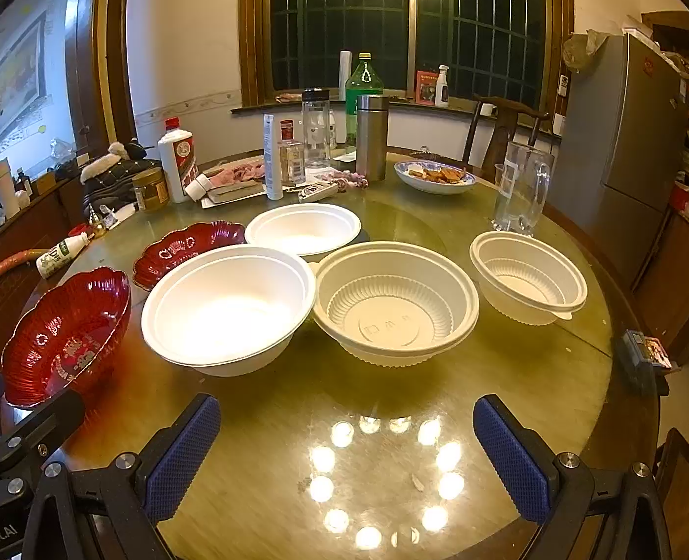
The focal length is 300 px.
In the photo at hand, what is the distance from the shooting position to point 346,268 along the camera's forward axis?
297 millimetres

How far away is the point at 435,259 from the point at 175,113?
200.5 centimetres

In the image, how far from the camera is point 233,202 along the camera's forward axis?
565 mm

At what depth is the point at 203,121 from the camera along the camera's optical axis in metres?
1.565

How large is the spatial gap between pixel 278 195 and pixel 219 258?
11.44 inches

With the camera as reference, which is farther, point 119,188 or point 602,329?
point 119,188

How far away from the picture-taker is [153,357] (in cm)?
28.3

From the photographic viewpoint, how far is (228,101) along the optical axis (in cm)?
150.3

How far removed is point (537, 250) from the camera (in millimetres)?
337

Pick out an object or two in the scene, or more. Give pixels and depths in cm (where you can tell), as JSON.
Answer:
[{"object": "shallow white bowl", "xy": [303, 227], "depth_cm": 40.0}, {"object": "ribbed cream bowl", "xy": [397, 304], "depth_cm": 30.4}, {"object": "steel flask", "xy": [371, 136], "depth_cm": 58.5}, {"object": "small box", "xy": [643, 358]}, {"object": "smaller ribbed bowl", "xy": [530, 277], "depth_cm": 34.6}, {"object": "large white bowl", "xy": [229, 309], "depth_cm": 28.6}]

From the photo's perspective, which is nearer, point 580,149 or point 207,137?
point 580,149

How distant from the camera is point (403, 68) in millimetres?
1452

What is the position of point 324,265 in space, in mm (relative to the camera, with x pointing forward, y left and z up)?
(281, 18, 13)

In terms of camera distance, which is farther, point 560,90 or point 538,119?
point 560,90

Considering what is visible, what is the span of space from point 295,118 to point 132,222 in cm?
132.1

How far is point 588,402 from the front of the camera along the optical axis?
230 mm

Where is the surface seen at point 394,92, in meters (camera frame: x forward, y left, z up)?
(1.547, -0.289, 1.123)

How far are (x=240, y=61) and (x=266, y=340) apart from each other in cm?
183.4
